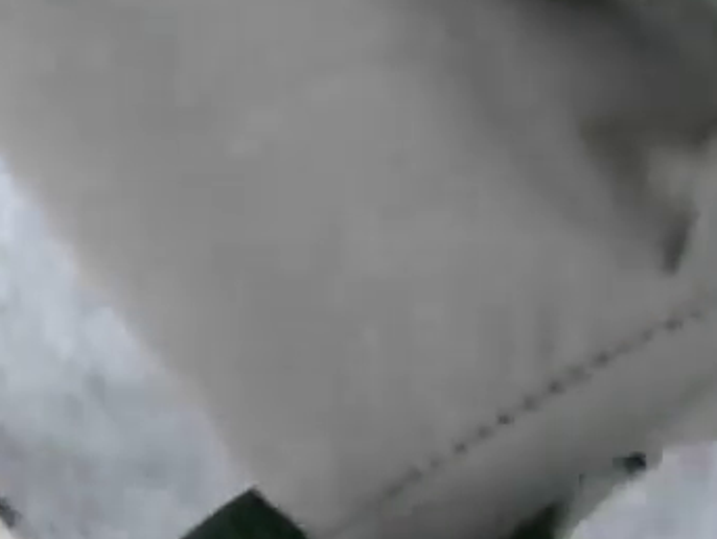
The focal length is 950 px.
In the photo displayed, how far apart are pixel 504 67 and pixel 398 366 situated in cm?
4.0

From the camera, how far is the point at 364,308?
125mm

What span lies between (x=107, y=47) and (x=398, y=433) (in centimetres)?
6.3

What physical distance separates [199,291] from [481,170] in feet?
0.140

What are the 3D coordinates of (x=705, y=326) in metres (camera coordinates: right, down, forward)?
(0.042, 0.007, 0.113)

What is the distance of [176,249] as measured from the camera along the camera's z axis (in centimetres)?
13.1

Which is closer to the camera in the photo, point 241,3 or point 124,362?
point 241,3

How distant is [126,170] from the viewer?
0.130 m

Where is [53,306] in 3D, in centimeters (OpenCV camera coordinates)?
(-5.4, 0.7, 17.0)

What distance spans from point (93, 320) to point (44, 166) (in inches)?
1.63

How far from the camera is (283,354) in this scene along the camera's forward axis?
129 millimetres

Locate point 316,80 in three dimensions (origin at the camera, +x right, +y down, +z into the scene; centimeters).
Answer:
(-0.5, -2.3, 11.9)

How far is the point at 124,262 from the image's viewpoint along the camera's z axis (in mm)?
135

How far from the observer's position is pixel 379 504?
122 millimetres

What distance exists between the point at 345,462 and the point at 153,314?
0.035 meters

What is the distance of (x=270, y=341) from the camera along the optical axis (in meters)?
0.130

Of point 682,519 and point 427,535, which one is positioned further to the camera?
point 682,519

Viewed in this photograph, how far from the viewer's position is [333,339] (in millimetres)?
127

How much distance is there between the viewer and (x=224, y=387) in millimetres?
133
